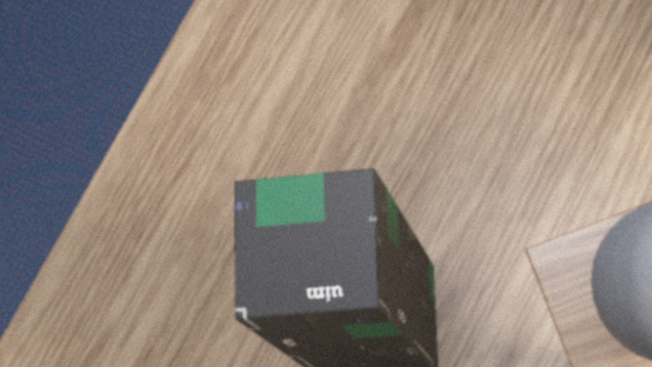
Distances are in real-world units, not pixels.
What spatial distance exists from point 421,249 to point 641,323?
0.951ft

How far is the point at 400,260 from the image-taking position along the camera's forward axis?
723 mm

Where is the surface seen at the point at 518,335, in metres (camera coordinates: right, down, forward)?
(0.119, 0.094, 0.831)

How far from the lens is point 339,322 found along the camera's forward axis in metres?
0.673

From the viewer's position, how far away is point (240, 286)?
664mm

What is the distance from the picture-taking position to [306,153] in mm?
898

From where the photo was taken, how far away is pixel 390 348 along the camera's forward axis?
0.743m

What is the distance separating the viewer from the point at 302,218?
2.189 ft

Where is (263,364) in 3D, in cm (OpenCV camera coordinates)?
(-4.0, 11.5, 86.2)

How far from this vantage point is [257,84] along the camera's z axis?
0.921 m

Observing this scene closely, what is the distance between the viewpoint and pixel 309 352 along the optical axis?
74.9 cm

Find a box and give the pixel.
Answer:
(334,276)
